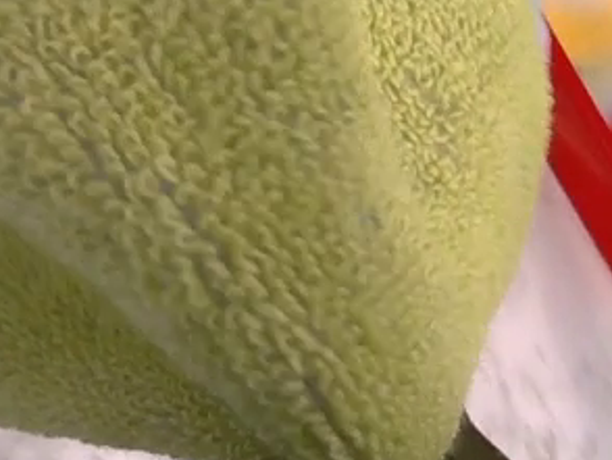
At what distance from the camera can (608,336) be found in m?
0.660

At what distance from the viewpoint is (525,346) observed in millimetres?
611

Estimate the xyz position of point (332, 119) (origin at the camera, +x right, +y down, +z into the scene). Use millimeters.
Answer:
(3, -11, 86)

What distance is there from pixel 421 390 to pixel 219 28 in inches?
1.70

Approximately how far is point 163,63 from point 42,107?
0.012 m

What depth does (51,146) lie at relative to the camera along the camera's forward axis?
0.080 meters

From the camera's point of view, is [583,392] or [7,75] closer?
[7,75]

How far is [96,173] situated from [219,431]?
0.031 metres

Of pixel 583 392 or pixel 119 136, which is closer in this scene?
pixel 119 136

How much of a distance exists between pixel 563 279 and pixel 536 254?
35 mm

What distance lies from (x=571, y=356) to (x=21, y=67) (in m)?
0.613

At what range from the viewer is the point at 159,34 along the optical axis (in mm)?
83

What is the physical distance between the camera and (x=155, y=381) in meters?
0.093

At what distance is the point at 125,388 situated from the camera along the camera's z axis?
95 millimetres

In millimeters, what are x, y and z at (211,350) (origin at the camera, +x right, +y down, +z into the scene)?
(-9, 12, 82)

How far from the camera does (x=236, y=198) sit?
0.083m

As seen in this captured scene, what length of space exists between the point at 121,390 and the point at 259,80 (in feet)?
0.127

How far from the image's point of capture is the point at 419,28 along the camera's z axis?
11.3cm

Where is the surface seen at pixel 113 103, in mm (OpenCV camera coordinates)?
(-18, -12, 81)

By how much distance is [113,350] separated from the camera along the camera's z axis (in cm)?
9.4
